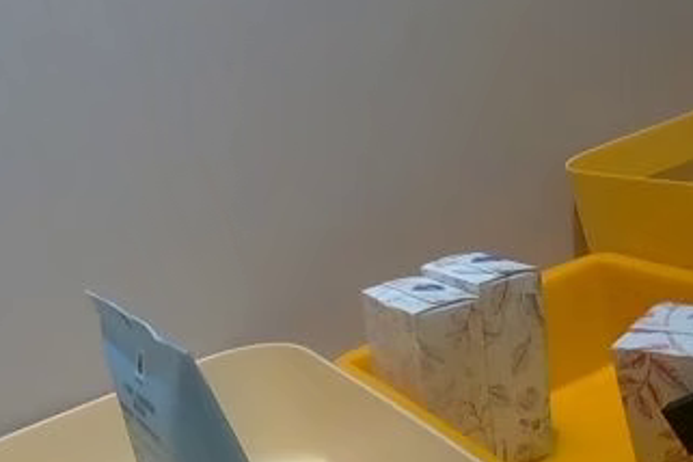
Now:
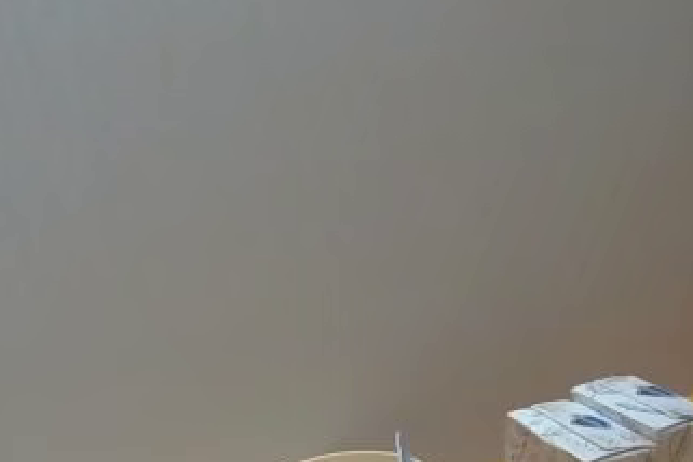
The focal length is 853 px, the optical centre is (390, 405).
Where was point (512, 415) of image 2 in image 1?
[366, 292]
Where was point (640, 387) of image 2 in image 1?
[476, 257]
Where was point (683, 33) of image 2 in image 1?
out of view
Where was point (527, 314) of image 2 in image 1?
[393, 213]
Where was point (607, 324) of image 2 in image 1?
[471, 218]
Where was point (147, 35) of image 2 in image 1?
out of view
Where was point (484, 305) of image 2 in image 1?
[351, 208]
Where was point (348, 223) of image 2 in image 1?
[215, 142]
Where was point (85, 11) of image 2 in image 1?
out of view
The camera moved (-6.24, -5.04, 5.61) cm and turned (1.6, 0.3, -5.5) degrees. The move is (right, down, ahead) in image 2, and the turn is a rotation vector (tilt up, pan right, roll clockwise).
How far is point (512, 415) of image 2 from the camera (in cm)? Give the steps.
In image 1: (366, 292)
Lens distortion: small
Without the rotation = (366, 292) rotated by (-1.6, -0.3, 5.5) degrees = (371, 314)
Parallax in x = 371 - 512 = -141 px
Pixels from centre = 371 - 390 = -19 px
Depth = (focal length * move right - pixels from centre * move ahead) / parallax = (853 * (-6.24) - (-19) * 5.61) / (-141) = (-5322.72 - (-106.59)) / (-141) = -5216.13 / (-141) = 37.0 cm
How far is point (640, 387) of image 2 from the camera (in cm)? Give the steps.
In image 1: (476, 257)
Lens distortion: small
Without the rotation = (476, 257) rotated by (-1.6, -0.3, 5.5) degrees = (484, 290)
Parallax in x = 484 - 640 = -156 px
Pixels from centre = 484 - 390 = 94 px
Depth = (focal length * move right - pixels from centre * move ahead) / parallax = (853 * (-6.24) - 94 * 5.61) / (-156) = (-5322.72 - 527.34) / (-156) = -5850.06 / (-156) = 37.5 cm
